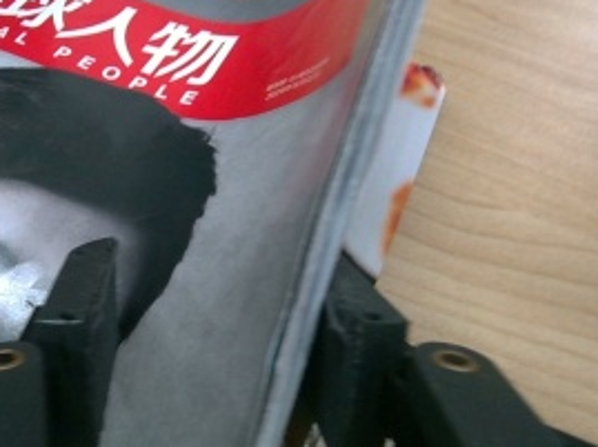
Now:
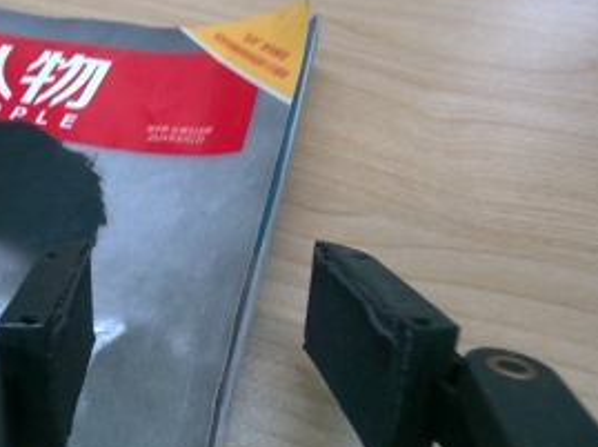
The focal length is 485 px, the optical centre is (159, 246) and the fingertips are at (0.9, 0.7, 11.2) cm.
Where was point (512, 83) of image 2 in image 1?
out of view
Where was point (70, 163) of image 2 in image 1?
[187, 139]
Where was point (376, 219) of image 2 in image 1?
[521, 215]
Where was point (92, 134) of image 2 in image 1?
[211, 110]
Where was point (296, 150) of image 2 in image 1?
[434, 136]
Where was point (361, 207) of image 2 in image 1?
[504, 202]
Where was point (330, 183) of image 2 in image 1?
[470, 173]
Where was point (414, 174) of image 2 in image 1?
[560, 173]
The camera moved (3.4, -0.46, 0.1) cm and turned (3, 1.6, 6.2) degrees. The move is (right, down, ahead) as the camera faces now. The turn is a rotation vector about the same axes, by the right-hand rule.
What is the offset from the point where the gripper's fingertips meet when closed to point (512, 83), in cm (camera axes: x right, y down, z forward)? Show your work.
Same point in image 1: out of view, so can't triangulate
Depth by eye ≈ 15.9 cm
Right of the camera = (x - centre x) · depth / focal length = (512 - 159) · 15.9 / 485 = 11.6 cm
Down from the camera = (y - centre y) · depth / focal length = (83 - 246) · 15.9 / 485 = -5.3 cm
Offset = (right, down, depth) - fingertips = (11.6, -5.3, 15.9) - (0.9, 0.7, 11.2) = (10.7, -6.0, 4.7) cm
Would closing now pinch that exact spot? no
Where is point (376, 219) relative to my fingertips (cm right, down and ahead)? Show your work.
Same point in image 1: (521, 215)
Lens distortion: small
Without the rotation = (521, 215) rotated by (-3, -1.6, -6.2) degrees = (495, 204)
Parallax in x = 495 - 376 = 119 px
Pixels from centre = 495 - 159 = 336 px
Depth = (focal length · move right - pixels from centre · move ahead) / parallax = (485 · 3.4 - 336 · 0.1) / 119 = (1649 - 33.6) / 119 = 1615.4 / 119 = 13.6 cm
Right of the camera = (x - centre x) · depth / focal length = (376 - 159) · 13.6 / 485 = 6.1 cm
Down from the camera = (y - centre y) · depth / focal length = (219 - 246) · 13.6 / 485 = -0.8 cm
Offset = (right, down, depth) - fingertips = (6.1, -0.8, 13.6) - (0.9, 0.7, 11.2) = (5.2, -1.5, 2.4) cm
Would closing now pinch that exact spot? no
